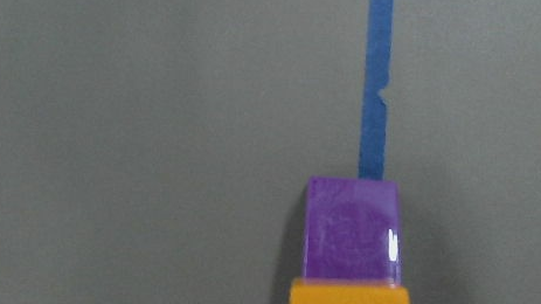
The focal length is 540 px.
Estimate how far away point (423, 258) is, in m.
0.199
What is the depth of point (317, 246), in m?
0.175
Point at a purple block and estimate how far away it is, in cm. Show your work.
Position in the image: (351, 214)
Edges: (305, 227), (398, 232)
Apparent size = √((398 − 305)² + (232 − 227)²) = 93 px
Actual size ≈ 3.1 cm
Distance = focal length × actual size ÷ apparent size = 540 × 3.1 ÷ 93 = 18.0 cm
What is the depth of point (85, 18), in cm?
22.1
